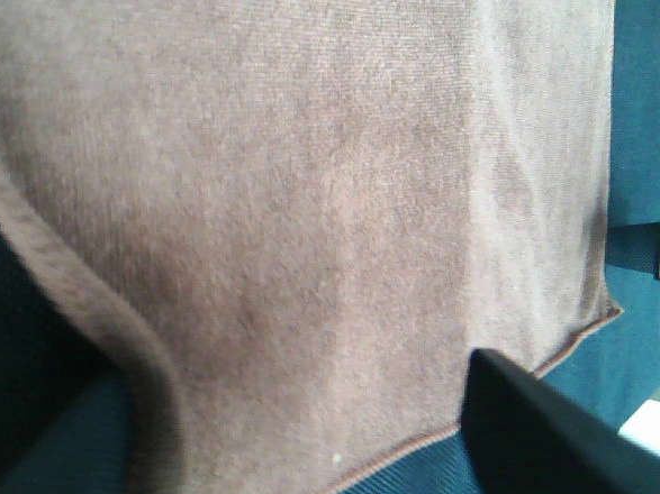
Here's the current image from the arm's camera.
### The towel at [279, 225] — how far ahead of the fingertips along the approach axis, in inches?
0.9 in

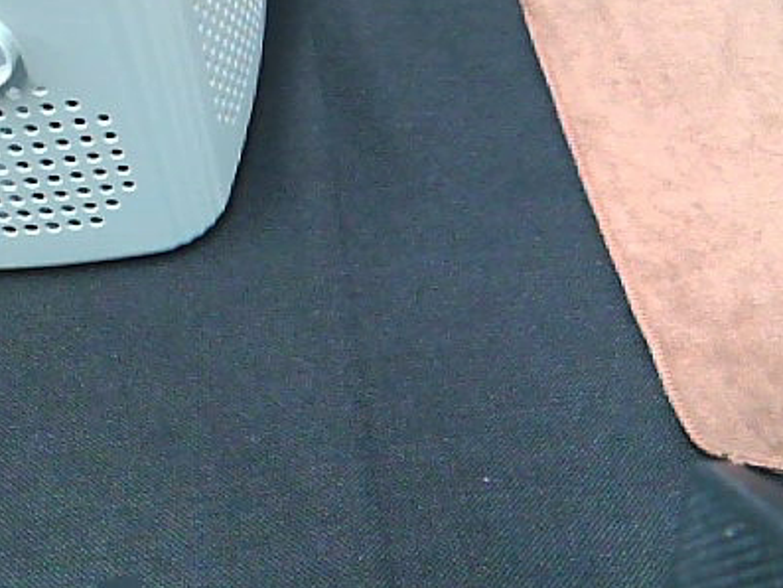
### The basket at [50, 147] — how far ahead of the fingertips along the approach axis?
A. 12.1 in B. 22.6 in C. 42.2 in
A

